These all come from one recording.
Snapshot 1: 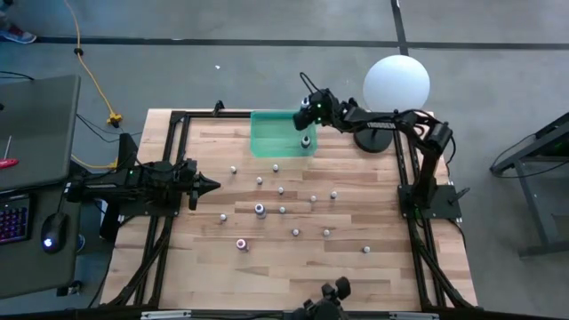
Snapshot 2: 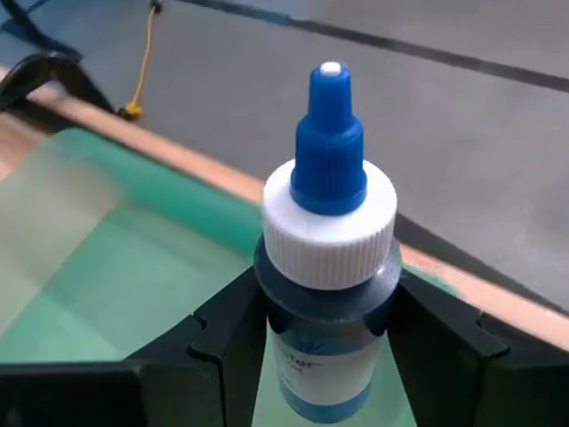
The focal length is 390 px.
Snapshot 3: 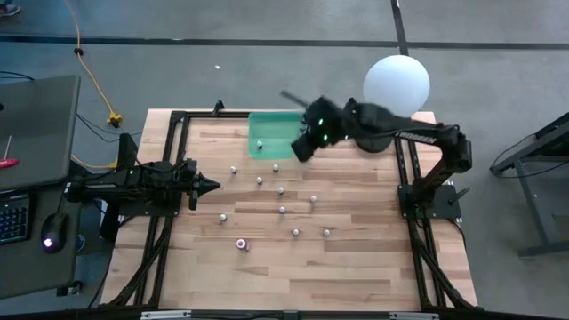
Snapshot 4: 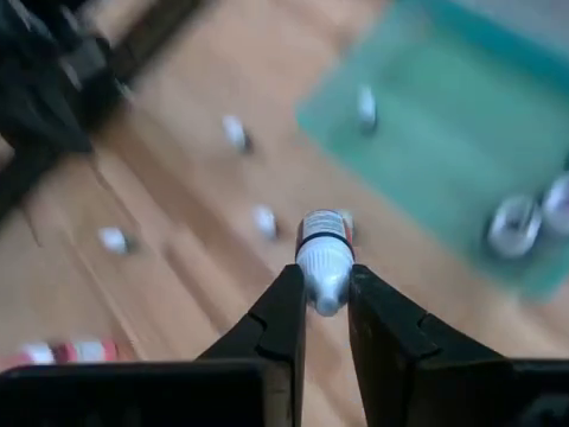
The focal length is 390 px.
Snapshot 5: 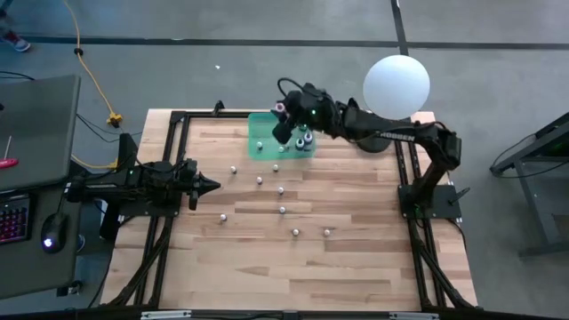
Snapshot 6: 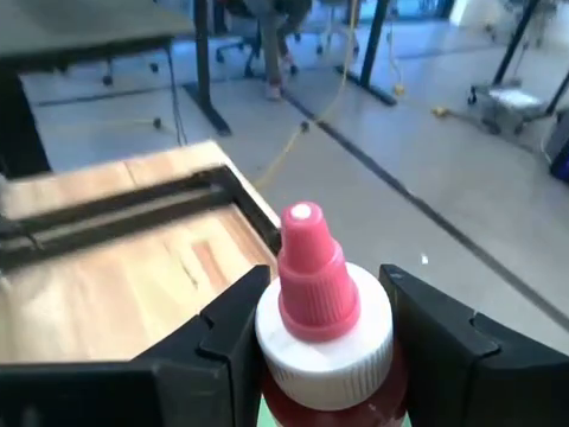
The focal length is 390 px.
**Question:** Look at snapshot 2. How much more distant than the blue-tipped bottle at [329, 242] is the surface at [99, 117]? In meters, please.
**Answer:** 0.262 metres.

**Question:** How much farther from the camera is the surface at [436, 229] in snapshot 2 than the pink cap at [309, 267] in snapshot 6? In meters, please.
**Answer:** 1.067 metres.

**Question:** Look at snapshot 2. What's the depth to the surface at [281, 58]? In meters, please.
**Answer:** 1.649 metres.

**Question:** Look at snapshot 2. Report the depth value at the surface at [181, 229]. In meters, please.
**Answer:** 0.264 metres.

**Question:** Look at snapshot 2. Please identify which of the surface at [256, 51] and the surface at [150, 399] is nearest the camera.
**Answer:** The surface at [150, 399].

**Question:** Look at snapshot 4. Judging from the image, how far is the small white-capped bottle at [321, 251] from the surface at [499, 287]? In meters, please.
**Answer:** 0.280 metres.

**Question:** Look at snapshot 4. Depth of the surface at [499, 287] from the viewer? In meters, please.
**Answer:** 0.321 metres.

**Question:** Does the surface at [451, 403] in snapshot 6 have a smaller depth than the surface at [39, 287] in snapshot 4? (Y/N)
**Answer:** Y.

